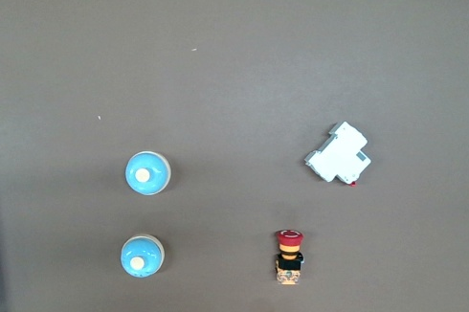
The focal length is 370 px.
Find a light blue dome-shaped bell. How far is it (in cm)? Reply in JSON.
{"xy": [144, 250], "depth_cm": 53.7}
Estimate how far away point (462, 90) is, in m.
0.52
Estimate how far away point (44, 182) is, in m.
0.55
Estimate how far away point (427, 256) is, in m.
0.57
